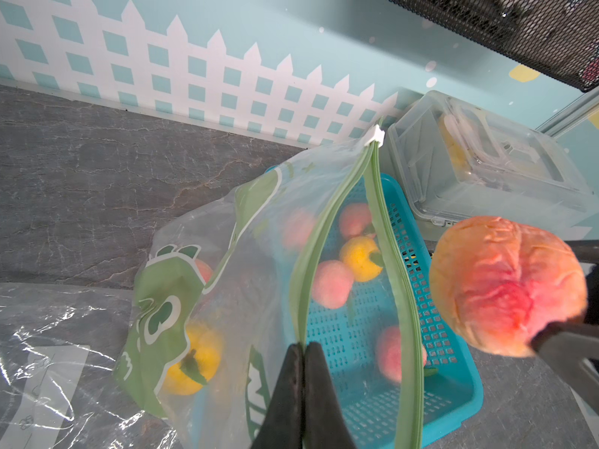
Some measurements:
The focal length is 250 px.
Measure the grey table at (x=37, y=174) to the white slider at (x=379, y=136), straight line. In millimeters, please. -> 469 mm
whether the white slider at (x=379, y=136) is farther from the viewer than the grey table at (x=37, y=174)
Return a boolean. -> False
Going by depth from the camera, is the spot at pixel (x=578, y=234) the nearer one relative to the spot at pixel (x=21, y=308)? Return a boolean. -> False
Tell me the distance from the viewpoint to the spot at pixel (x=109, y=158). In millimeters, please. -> 404 mm
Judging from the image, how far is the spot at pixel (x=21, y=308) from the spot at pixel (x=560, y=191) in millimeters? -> 853 mm
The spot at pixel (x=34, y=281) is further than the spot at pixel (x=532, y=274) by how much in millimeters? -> 198 mm
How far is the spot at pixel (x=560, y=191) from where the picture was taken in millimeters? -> 474 mm
